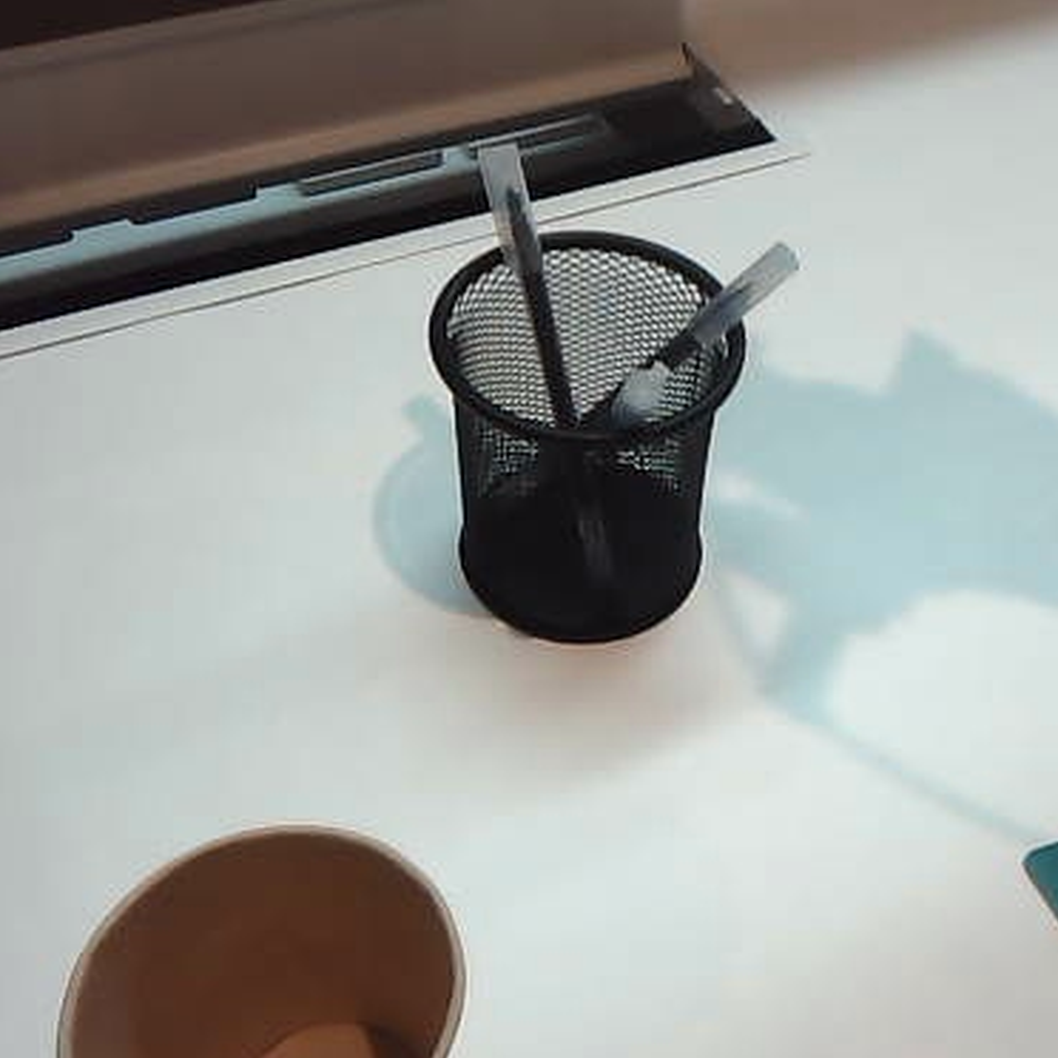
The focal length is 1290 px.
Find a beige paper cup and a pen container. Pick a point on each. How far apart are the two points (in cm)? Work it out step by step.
Beige paper cup: pixel (282, 959), depth ≈ 30.6 cm
Pen container: pixel (581, 550), depth ≈ 39.3 cm
Gap across the image ≈ 12.2 cm
Depth gap = 39.3 - 30.6 = 8.7 cm
Straight-line distance = √(gap across the image² + depth gap²) = √(12.2² + 8.7²) = 15.0 cm
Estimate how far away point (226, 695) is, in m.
0.402
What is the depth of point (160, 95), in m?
0.547
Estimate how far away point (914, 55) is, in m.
0.655
